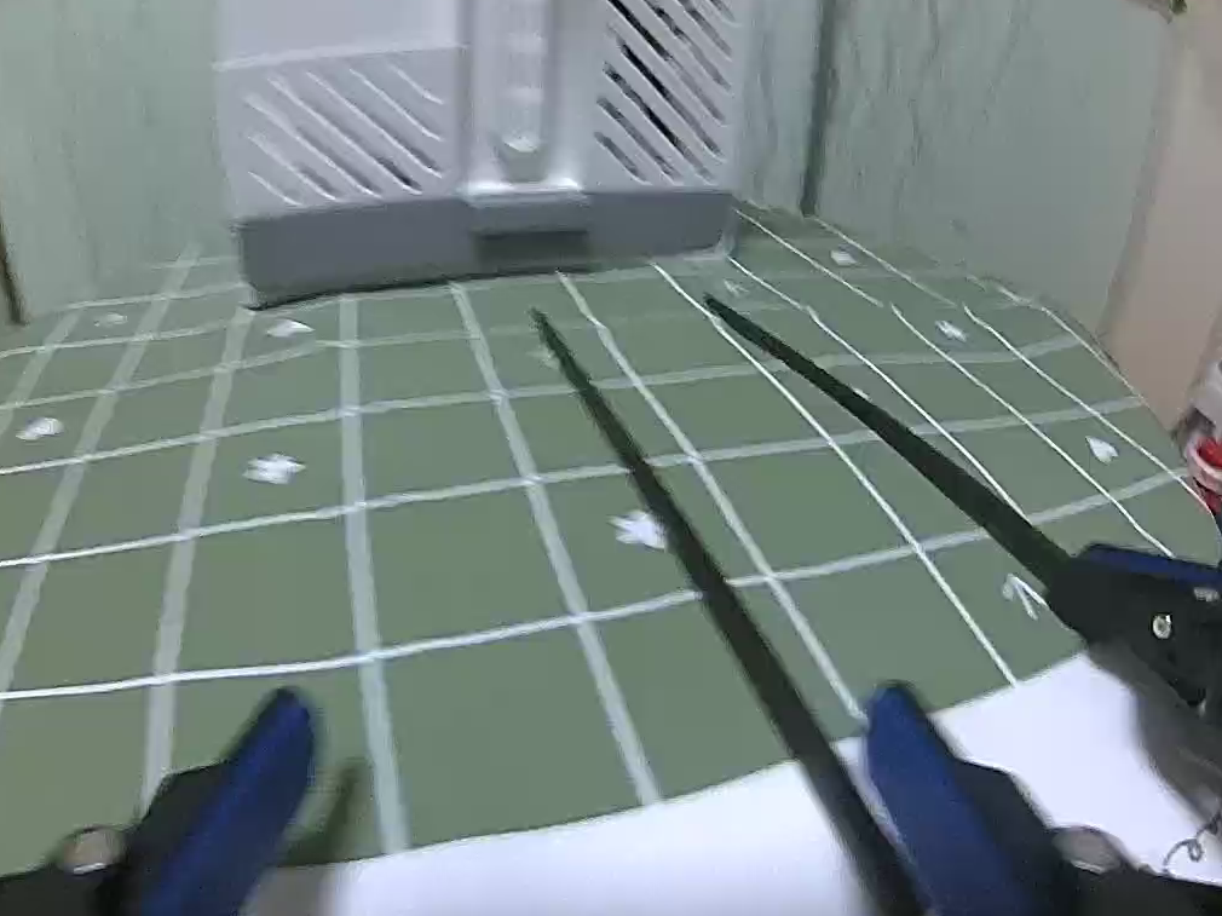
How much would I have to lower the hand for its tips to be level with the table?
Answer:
16 mm
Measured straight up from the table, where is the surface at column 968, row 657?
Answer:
0 mm
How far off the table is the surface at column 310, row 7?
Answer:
130 mm
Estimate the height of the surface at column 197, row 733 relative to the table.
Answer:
0 mm
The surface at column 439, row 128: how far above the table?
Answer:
71 mm
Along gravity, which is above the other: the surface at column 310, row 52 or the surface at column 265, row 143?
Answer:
the surface at column 310, row 52
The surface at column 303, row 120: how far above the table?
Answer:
81 mm
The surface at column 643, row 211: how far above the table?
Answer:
29 mm
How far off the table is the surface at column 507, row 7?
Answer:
124 mm
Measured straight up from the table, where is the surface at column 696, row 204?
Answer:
32 mm
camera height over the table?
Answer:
124 mm
